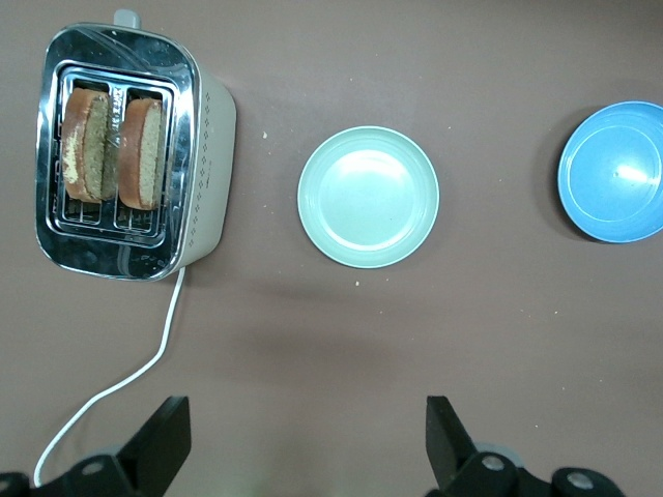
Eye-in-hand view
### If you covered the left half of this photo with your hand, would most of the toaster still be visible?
no

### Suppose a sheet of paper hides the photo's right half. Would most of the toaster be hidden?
no

